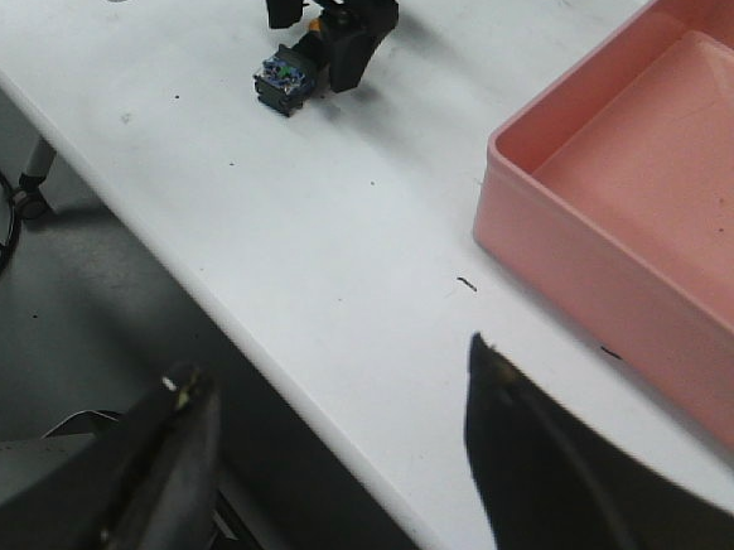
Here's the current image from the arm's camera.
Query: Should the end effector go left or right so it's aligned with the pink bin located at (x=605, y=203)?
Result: Relative to the gripper, the pink bin is on the right.
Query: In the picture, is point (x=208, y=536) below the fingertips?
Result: Yes.
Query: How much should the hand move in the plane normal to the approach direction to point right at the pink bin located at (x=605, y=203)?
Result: To line the gripper up with the pink bin located at (x=605, y=203) in its own frame, it should move 194 mm right and 66 mm down.
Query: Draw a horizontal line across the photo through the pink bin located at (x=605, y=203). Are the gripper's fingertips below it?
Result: Yes.
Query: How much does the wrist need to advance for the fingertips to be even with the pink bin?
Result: To be level with the pink bin, the gripper must still advance 330 mm.
